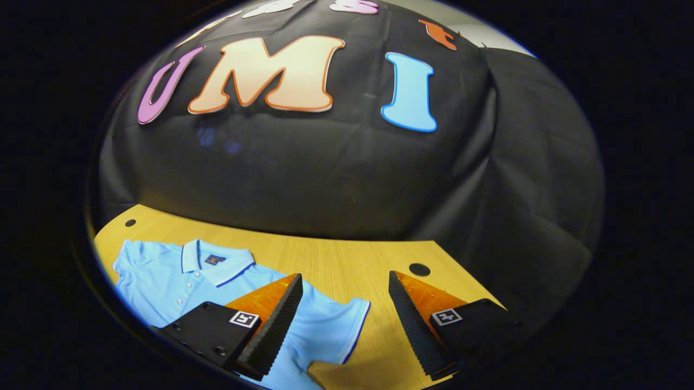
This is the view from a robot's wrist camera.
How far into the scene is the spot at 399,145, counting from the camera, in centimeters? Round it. Around 38 centimeters.
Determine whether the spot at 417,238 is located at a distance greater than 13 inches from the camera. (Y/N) Y.
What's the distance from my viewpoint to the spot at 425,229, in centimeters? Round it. About 52 centimeters.
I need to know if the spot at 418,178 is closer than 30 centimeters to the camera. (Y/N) N.
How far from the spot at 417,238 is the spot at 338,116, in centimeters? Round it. roughly 47 centimeters
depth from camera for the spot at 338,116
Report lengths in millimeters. Approximately 332 millimeters.
